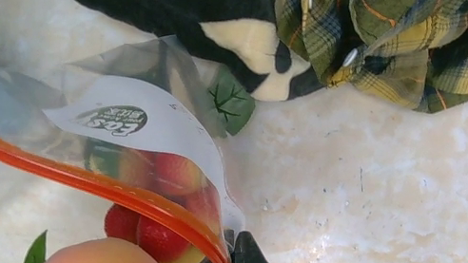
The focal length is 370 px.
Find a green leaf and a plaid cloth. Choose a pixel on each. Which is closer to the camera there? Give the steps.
Green leaf: at (236, 104), depth ≈ 36.6 cm
Plaid cloth: at (428, 30), depth ≈ 26.5 cm
Compare the depths: 26.5 < 36.6
Closer: plaid cloth
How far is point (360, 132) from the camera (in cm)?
37.6
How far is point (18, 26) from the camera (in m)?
0.36
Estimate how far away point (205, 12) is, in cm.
28.3
